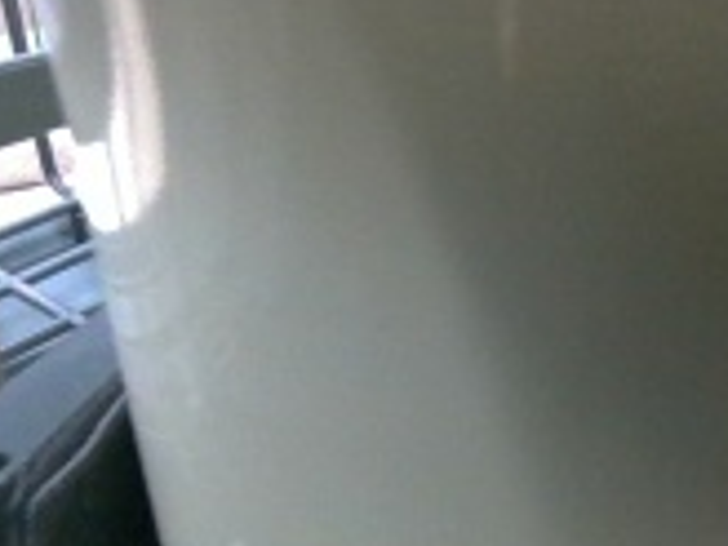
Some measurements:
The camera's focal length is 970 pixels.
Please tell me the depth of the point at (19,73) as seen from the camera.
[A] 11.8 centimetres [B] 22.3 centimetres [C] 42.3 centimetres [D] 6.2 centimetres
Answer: A
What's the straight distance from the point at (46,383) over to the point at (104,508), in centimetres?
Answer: 1.1 centimetres.
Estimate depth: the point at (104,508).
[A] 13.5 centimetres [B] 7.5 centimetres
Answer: B
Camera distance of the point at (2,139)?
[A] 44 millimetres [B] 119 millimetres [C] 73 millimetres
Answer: B
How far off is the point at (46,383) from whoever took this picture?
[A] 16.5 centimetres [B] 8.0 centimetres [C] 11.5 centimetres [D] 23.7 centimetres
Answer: B
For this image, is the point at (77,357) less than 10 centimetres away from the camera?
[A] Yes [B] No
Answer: A
